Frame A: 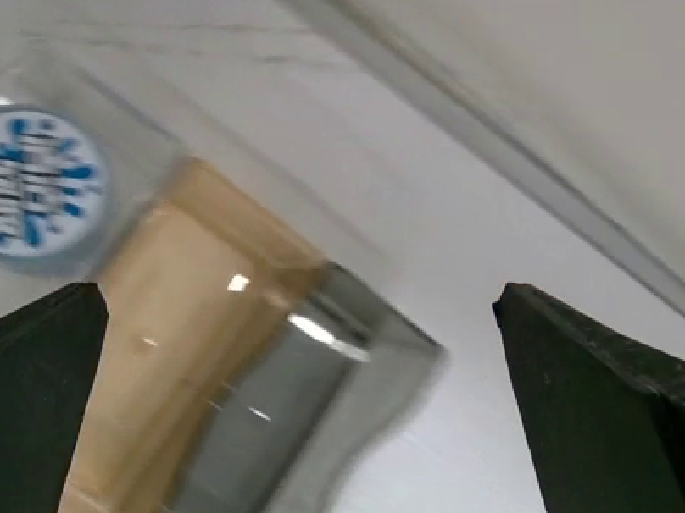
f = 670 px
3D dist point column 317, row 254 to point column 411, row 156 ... 0.085 metres
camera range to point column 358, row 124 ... 0.386 metres
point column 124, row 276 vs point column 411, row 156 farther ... Point column 411, row 156
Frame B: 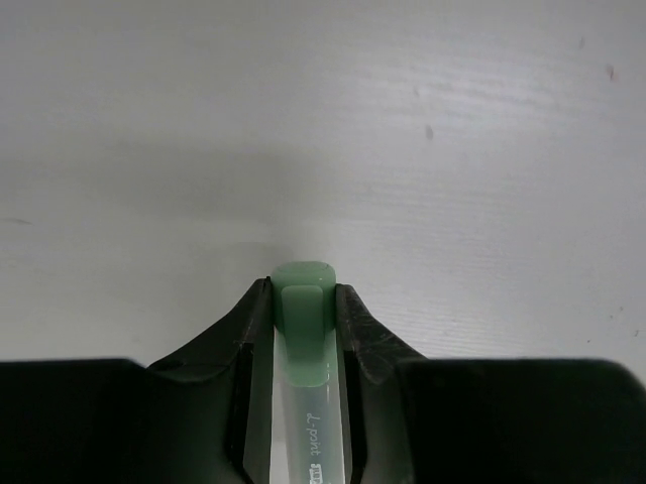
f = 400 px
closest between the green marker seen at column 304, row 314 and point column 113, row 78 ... The green marker seen at column 304, row 314
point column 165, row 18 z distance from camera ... 0.166 metres
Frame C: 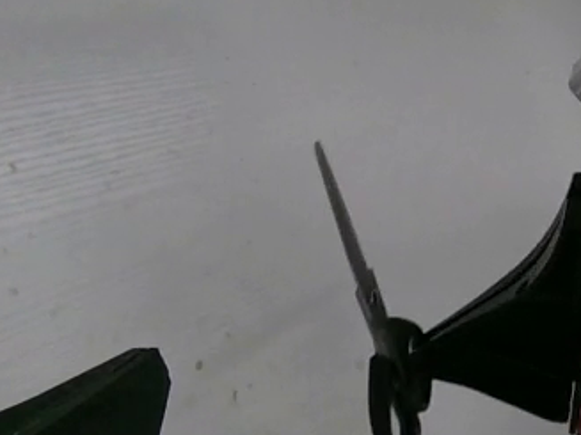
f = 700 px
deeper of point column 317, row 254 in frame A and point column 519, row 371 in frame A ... Point column 317, row 254 in frame A
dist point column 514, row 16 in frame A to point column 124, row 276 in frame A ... 0.238 metres
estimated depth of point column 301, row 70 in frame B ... 0.173 metres
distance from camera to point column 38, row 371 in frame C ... 0.347 metres
